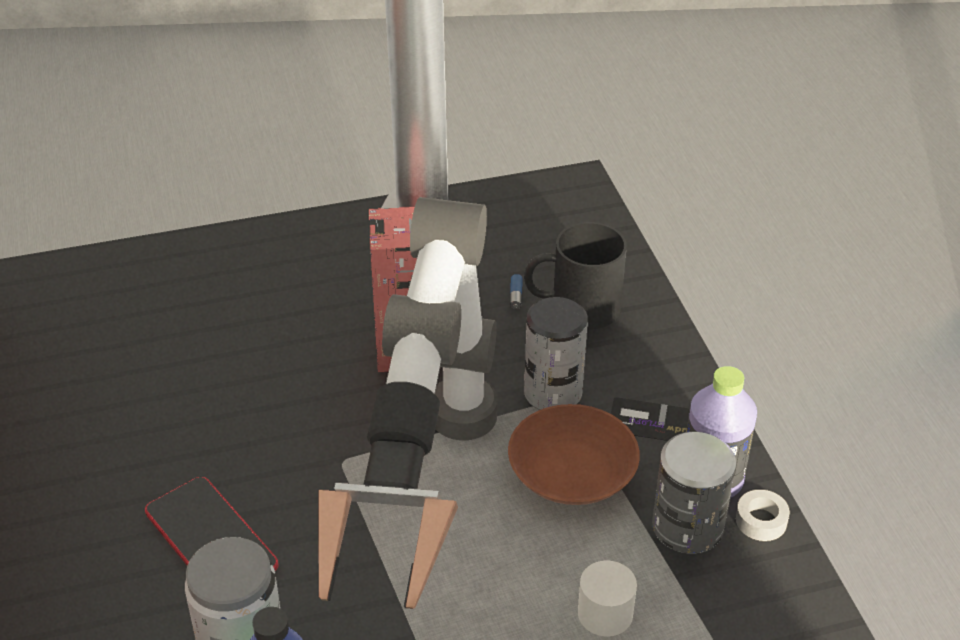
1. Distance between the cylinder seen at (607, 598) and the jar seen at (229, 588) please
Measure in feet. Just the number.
1
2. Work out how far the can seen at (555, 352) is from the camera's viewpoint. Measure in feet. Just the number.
5
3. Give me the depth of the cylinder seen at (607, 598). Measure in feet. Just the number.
5
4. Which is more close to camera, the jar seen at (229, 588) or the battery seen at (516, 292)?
jar
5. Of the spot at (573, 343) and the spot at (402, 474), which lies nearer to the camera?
spot at (402, 474)
